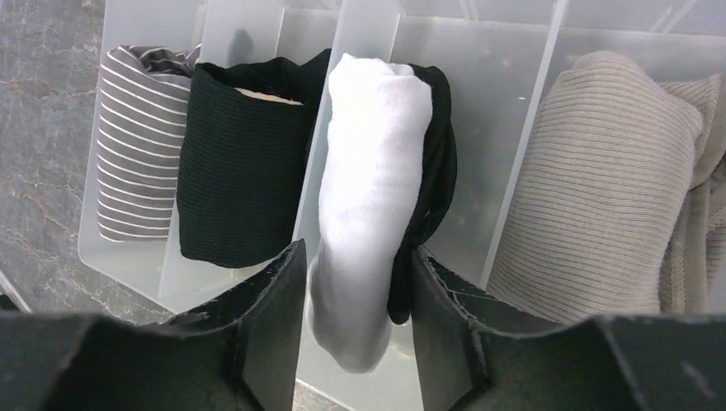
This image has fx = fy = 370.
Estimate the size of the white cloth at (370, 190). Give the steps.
Physical size ≈ 10.9 cm
Endpoints: (353, 372), (383, 62)
Apparent size = √((383 - 353)² + (372 - 62)²) = 311 px
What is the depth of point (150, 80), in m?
0.183
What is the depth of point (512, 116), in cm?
16.7
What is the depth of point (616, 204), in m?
0.103
